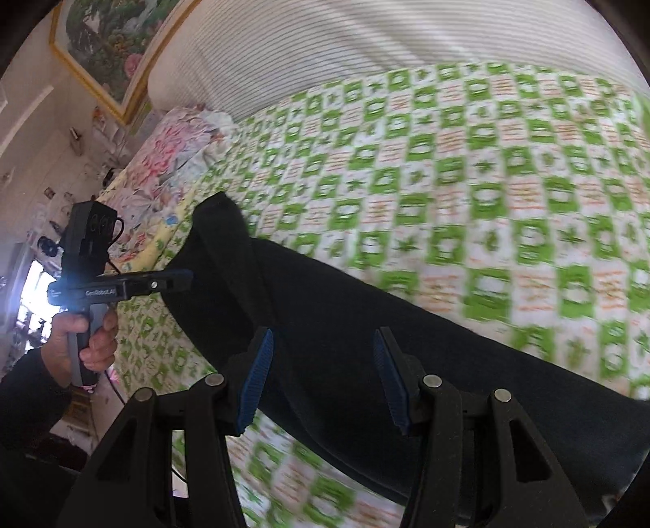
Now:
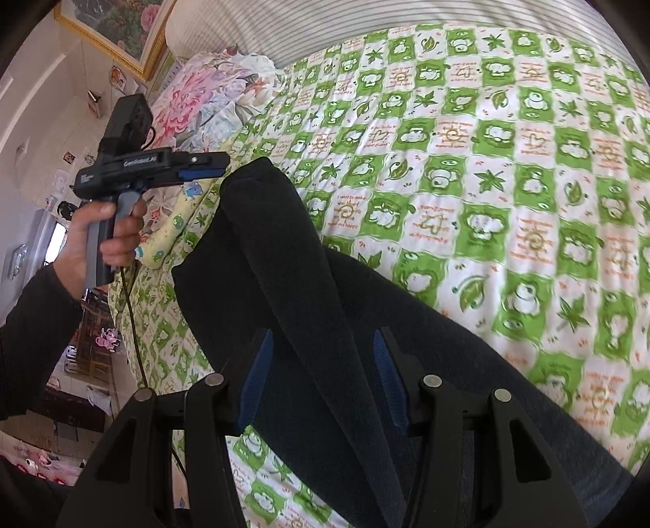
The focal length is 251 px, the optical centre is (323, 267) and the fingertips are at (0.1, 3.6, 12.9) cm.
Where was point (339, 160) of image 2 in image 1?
[268, 189]
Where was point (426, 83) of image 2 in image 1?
[327, 128]
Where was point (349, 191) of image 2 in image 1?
[272, 207]
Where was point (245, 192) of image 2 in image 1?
[209, 215]
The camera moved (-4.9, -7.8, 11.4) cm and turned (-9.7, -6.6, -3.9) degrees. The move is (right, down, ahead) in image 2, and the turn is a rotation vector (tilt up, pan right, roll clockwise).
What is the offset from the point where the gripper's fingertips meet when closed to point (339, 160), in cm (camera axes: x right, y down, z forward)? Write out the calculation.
Same point in image 1: (268, 189)
Lens distortion: too large to triangulate
Estimated depth ≈ 24.4 cm
Right of the camera ≈ 1.6 cm
Down from the camera ≈ -11.2 cm
From the fingertips = (right, down, depth) - fingertips = (1.6, -11.2, 24.4) - (0.1, 3.6, 12.9) = (1.5, -14.8, 11.5) cm
Is that point where the fingertips would close? no
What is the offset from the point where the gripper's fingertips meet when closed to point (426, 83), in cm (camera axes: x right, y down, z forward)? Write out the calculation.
Same point in image 1: (327, 128)
Lens distortion: too large to triangulate
Estimated depth ≈ 19.8 cm
Right of the camera ≈ 11.2 cm
Down from the camera ≈ -19.9 cm
From the fingertips = (right, down, depth) - fingertips = (11.2, -19.9, 19.8) - (0.1, 3.6, 12.9) = (11.1, -23.5, 6.9) cm
Is that point where the fingertips would close? no
